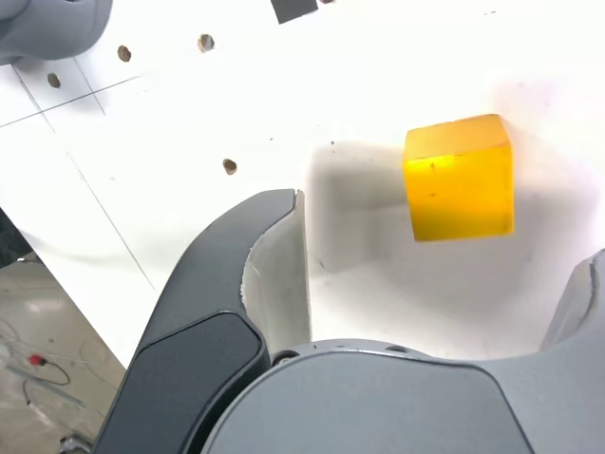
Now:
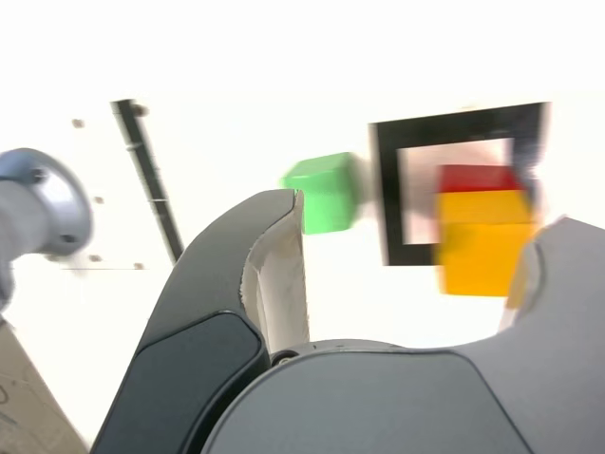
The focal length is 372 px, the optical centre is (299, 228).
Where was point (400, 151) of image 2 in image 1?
out of view
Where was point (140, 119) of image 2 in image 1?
out of view
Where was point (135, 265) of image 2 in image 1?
[205, 40]
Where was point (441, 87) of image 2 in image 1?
out of view
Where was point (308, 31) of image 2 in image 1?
out of view
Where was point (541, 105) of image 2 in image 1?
out of view
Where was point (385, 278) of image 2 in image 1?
out of view
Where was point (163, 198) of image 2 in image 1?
out of view
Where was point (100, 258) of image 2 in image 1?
[139, 48]
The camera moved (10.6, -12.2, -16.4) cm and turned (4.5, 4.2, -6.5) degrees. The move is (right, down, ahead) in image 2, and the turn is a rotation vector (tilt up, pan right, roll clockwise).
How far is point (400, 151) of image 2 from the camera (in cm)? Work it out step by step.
Same point in image 1: out of view, so can't triangulate
Estimated depth ≈ 24.0 cm
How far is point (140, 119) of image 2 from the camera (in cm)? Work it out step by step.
Same point in image 1: out of view, so can't triangulate
Estimated depth ≈ 28.1 cm
